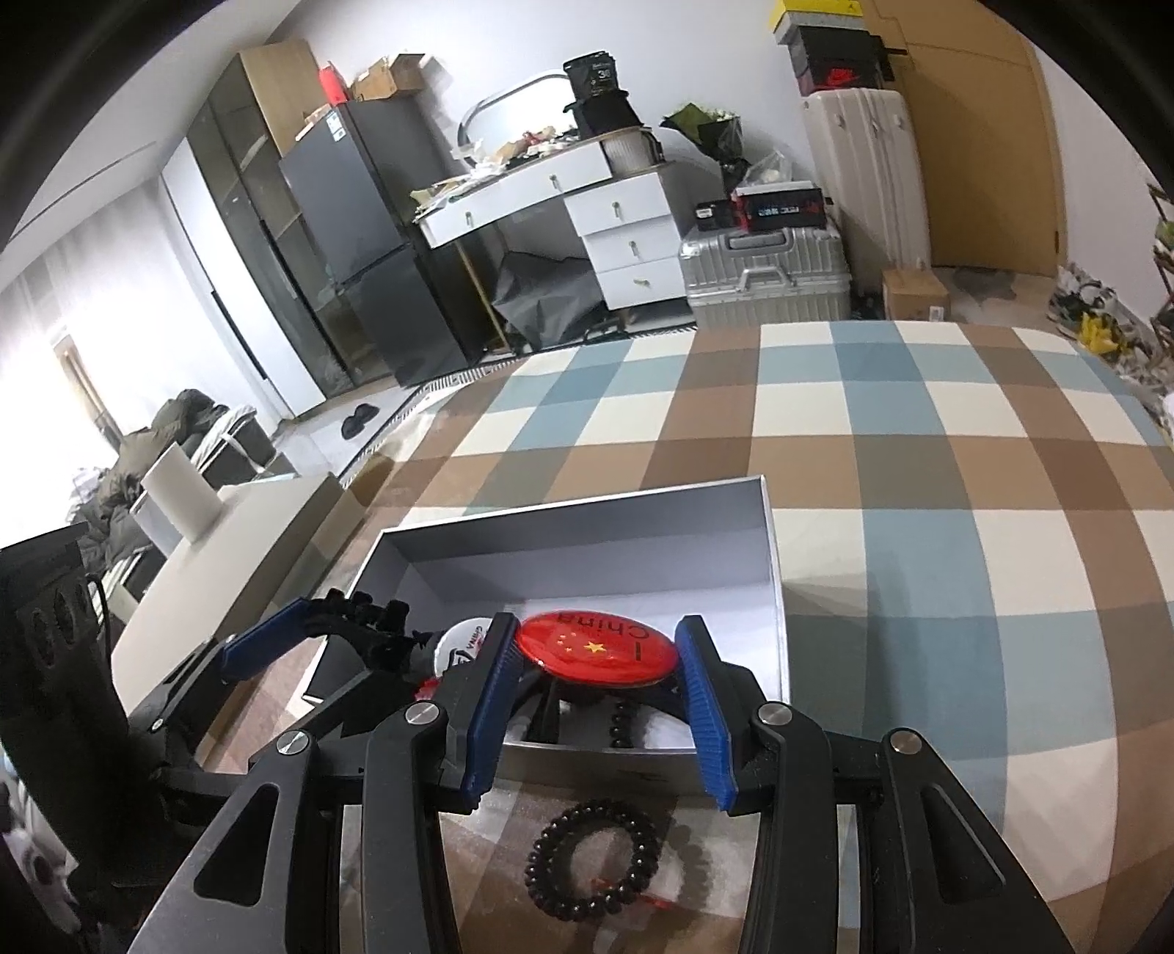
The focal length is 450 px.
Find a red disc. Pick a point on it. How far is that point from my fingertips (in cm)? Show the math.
Where the fingertips would meet: at (603, 634), depth: about 12.9 cm
Red disc: at (588, 647), depth: about 10.6 cm
Ahead = object depth - fingertip depth = 10.6 - 12.9 = -2.3 cm
Right of the fingertips: about -0.4 cm
Down from the fingertips: about -0.3 cm
Straight-line distance = sqrt(ahead^2 + right^2 + down^2) = sqrt((-2.3)^2 + (-0.4)^2 + (-0.3)^2) = 2.4 cm
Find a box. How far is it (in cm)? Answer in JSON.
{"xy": [915, 296], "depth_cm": 86.1}
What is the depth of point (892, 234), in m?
0.950
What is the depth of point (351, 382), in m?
2.353
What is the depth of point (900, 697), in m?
0.134
